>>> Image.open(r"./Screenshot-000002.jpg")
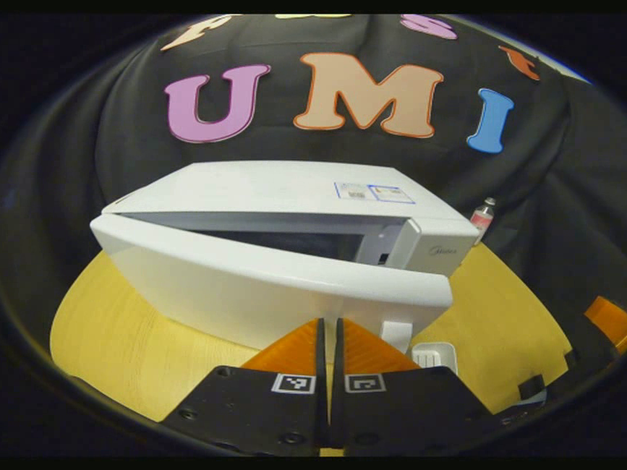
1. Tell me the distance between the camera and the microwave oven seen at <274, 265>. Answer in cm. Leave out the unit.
13.4
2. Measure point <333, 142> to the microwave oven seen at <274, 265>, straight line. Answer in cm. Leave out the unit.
50.2
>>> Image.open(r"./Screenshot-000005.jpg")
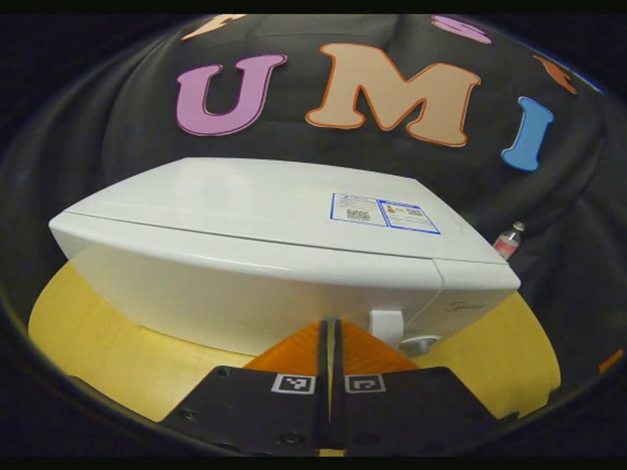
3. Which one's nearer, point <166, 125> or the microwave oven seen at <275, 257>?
microwave oven seen at <275, 257>
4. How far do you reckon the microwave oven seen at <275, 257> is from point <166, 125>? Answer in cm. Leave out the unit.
62.7
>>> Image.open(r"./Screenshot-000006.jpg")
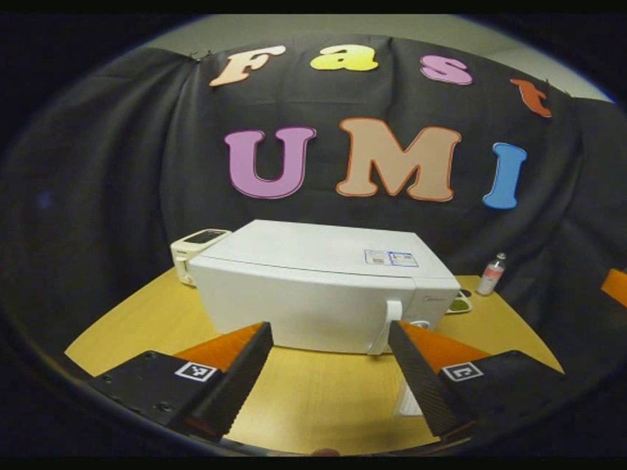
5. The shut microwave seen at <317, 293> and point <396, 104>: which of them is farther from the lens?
point <396, 104>
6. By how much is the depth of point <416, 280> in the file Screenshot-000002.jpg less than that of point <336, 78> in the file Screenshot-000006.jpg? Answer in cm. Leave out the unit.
41.7
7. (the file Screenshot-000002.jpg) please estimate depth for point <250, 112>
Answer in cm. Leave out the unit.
49.2
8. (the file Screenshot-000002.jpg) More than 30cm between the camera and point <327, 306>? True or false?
False
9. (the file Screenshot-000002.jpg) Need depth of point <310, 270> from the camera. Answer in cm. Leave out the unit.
13.4
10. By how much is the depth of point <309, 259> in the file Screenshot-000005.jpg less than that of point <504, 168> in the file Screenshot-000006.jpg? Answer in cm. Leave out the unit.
38.0
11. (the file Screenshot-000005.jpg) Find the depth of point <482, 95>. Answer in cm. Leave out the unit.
30.9
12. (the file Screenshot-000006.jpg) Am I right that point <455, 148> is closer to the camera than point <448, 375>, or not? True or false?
False
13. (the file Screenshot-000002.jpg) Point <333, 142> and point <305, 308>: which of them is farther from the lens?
point <333, 142>
